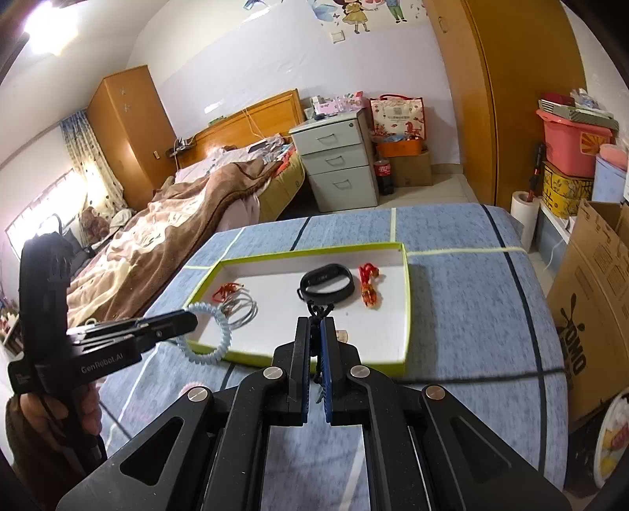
From this vantage point, how far off is the surface at (x=384, y=342)? Use a full sentence.
Answer:
Looking through the camera, the surface at (x=384, y=342) is about 214 millimetres away.
Range to the surface at (x=260, y=186)? Use a full sentence.
Answer:
Looking through the camera, the surface at (x=260, y=186) is about 1115 millimetres away.
Tell me the distance from the viewpoint to the surface at (x=195, y=118). Use a full sentence.
Answer:
From where the picture was taken, the surface at (x=195, y=118) is about 1824 millimetres away.
Tell me the distance from the camera to the surface at (x=199, y=337). Use a full sentence.
Answer:
The z-distance from the camera to the surface at (x=199, y=337) is 293 millimetres.
please estimate depth for the surface at (x=232, y=105)
Answer in a sentence.
Answer:
The distance between the camera and the surface at (x=232, y=105) comes out to 1659 millimetres.
Of the two, the surface at (x=341, y=361) and the surface at (x=414, y=105), which one is farther back? Use a full sentence.
Answer:
Comparing how far the surface at (x=341, y=361) and the surface at (x=414, y=105) are from the camera, the farther is the surface at (x=414, y=105).
I'm wondering how far the surface at (x=384, y=342) is from the surface at (x=414, y=105). Use a full sentence.
Answer:
From the surface at (x=414, y=105) to the surface at (x=384, y=342) it is 1515 millimetres.
